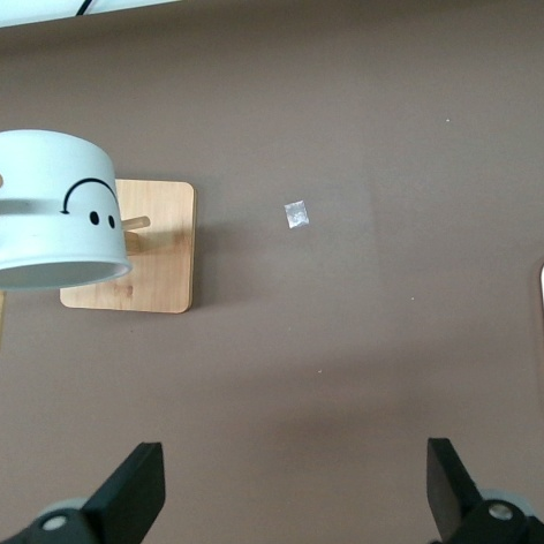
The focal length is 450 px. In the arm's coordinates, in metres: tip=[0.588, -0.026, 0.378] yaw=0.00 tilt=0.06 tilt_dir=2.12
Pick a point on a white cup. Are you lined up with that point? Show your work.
White cup: at (50, 229)
Going straight down, the gripper lands at: (329, 322)
Offset right in the image ≈ -0.157 m
Offset up in the image ≈ 0.093 m
Image right, in the arm's axes = (cos(yaw), sin(yaw)) = (cos(0.00), sin(0.00)) = (1.000, 0.000)
Image up, in the arm's axes = (-sin(yaw), cos(yaw)) = (0.000, 1.000)
Move = offset right × image right + offset up × image up = -0.157 × (1.000, 0.000) + 0.093 × (0.000, 1.000) = (-0.157, 0.093) m
New position = tip + move = (0.588, -0.026) + (-0.157, 0.093) = (0.431, 0.067) m
Length of the move = √((-0.157)² + 0.093²) = 0.182 m
Lined up (within 0.02 m)? 0.182 ≥ 0.02, so no
